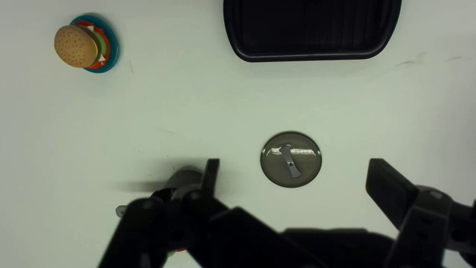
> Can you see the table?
Yes.
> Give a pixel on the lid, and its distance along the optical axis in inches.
column 276, row 173, 21 inches
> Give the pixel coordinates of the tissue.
No tissue in this image.
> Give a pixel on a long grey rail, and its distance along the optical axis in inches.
Not visible.
